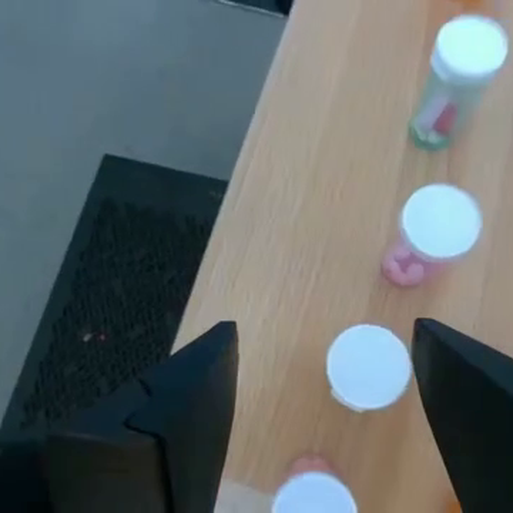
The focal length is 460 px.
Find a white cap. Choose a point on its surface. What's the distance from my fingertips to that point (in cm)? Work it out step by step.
Where the fingertips would meet: at (325, 341), depth ≈ 11.0 cm
White cap: at (472, 42), depth ≈ 17.2 cm
Ahead = object depth - fingertip depth = 17.2 - 11.0 = 6.2 cm
Right of the fingertips ≈ 6.1 cm
Down from the fingertips ≈ -10.2 cm
Straight-line distance = √(ahead² + right² + down²) = √(6.2² + 6.1² + (-10.2)²) = 13.4 cm
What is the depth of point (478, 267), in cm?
21.2
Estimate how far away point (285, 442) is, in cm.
19.7
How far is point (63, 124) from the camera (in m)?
1.363
